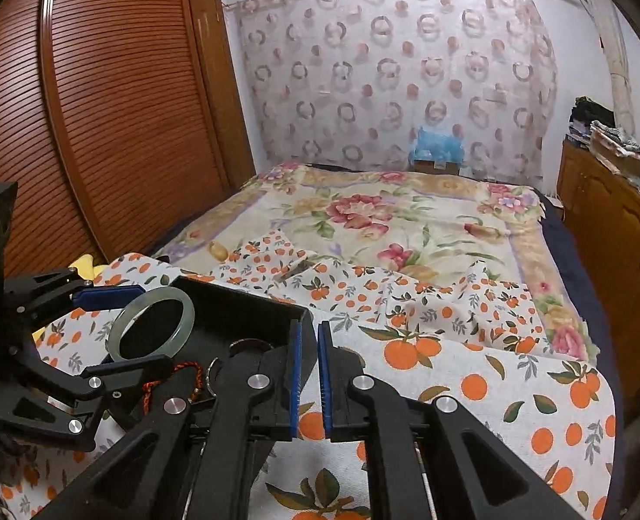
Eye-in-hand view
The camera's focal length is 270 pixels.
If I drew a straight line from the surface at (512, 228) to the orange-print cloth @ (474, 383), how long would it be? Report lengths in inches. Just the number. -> 34.7
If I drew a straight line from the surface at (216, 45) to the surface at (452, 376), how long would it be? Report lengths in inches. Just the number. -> 88.6
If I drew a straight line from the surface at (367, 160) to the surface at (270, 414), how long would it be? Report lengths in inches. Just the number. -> 80.3
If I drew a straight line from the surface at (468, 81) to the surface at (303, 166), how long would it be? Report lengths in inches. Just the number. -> 50.0
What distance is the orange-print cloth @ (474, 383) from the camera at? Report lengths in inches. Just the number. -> 6.2
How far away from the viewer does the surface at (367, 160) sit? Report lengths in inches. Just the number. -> 75.1
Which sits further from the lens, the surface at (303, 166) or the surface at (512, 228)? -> surface at (303, 166)
